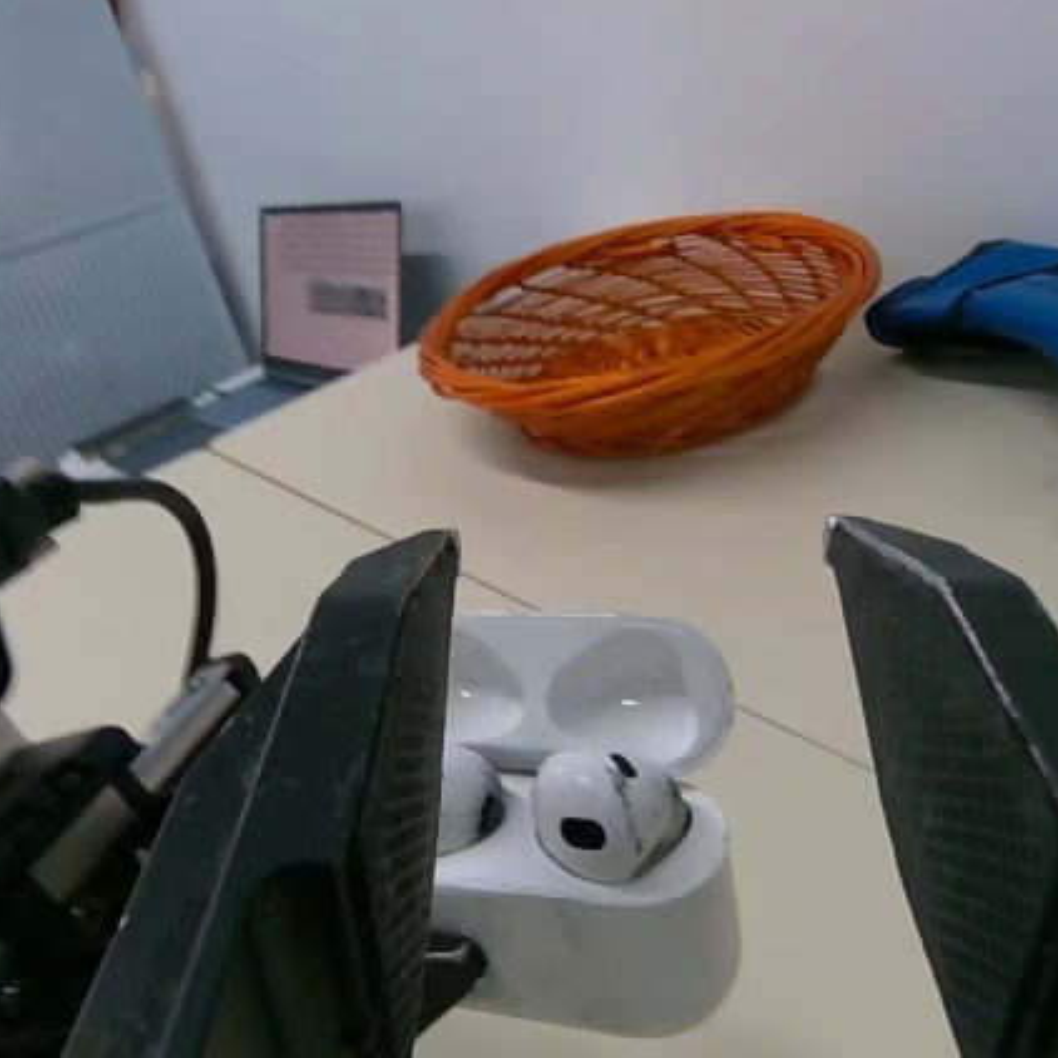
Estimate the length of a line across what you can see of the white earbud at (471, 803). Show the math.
True size ≈ 1.4 cm
Edge pixels: (469, 845), (474, 752)
Size in the image = √((474 − 469)² + (845 − 752)²) = 93 px
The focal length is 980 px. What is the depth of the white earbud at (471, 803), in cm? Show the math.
Depth = focal length × true size / size in the image = 980 × 1.4 / 93 = 14.8 cm
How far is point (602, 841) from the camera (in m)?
0.14
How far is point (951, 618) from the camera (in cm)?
7.5
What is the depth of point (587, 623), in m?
0.15
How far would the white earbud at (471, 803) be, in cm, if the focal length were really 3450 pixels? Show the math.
Depth = focal length × true size / size in the image = 3450 × 1.4 / 93 = 51.9 cm
